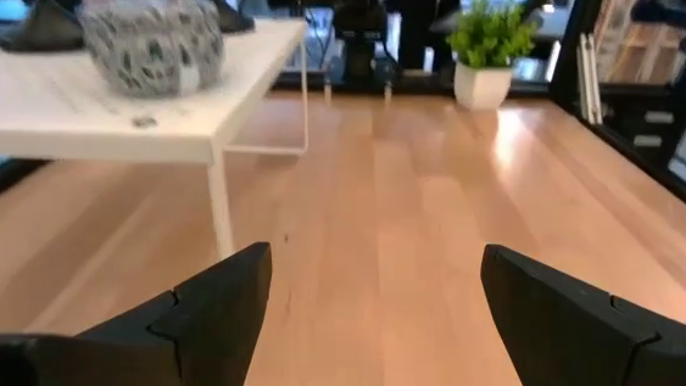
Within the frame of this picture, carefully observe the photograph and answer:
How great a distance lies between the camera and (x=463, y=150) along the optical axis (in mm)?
530

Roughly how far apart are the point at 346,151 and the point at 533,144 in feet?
0.867

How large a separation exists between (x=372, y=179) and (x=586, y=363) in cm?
38.9

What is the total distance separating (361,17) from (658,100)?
0.554 meters

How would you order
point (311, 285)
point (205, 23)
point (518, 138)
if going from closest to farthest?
point (205, 23) → point (311, 285) → point (518, 138)

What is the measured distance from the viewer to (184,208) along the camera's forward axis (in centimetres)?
39.4

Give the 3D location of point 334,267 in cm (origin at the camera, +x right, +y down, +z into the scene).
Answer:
(-0.7, 6.1, 32.7)

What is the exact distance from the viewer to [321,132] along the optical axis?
0.568 metres

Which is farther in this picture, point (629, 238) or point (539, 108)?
point (539, 108)

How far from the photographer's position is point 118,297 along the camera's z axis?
0.292m

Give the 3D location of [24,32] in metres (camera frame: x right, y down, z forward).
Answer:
(-0.220, -0.111, 0.267)

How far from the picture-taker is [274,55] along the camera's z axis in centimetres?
28.6

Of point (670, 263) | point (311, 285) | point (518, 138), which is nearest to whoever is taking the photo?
point (311, 285)

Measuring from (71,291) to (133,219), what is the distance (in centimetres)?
9.4

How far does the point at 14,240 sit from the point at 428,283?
0.365 meters

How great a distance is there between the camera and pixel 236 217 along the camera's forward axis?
0.383 meters

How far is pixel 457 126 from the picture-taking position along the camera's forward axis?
605mm

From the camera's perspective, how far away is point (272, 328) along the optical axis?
0.272 metres

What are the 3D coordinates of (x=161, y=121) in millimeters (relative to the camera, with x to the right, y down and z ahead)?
(-78, -31, 167)

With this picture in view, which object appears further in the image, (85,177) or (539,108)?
(539,108)

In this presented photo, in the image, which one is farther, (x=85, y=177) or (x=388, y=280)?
(x=85, y=177)

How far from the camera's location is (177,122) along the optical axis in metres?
0.166

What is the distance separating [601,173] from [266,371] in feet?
1.492
